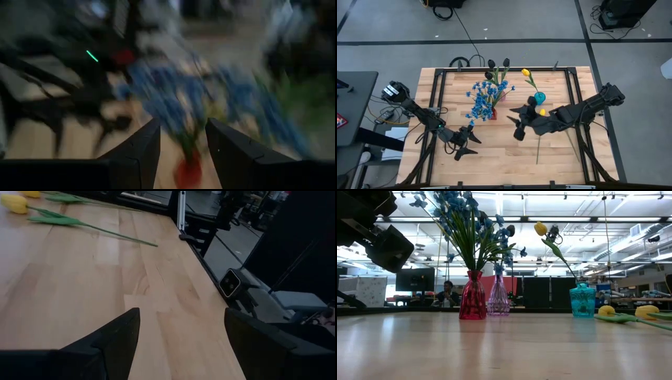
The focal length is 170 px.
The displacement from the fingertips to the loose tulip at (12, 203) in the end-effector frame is 12.7 in left, 3.8 in up and 10.8 in forward.
